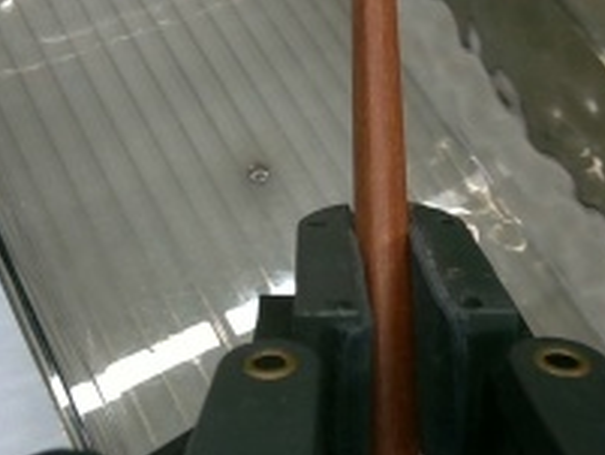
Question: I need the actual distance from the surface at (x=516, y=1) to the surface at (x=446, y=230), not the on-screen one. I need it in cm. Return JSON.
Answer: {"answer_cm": 11.8}

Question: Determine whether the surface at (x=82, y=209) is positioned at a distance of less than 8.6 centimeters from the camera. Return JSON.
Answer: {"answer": false}

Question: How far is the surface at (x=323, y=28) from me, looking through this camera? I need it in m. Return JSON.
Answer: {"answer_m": 0.253}

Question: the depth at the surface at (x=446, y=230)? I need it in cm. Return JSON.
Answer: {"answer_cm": 9.9}

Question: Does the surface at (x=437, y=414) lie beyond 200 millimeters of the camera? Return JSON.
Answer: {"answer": false}

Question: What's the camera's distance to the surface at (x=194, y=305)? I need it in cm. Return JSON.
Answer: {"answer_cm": 20.2}

